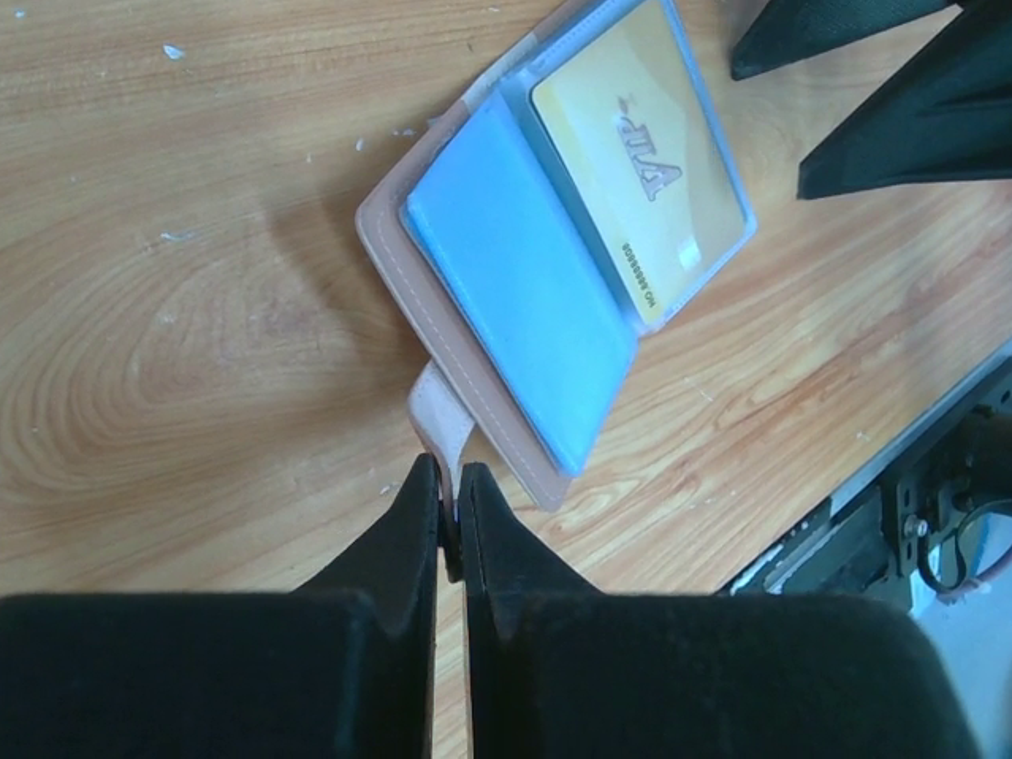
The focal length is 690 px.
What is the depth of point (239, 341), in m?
0.166
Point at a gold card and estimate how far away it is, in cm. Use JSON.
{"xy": [618, 105], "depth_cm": 20.3}
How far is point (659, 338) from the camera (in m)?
0.255
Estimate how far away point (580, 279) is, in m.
0.202
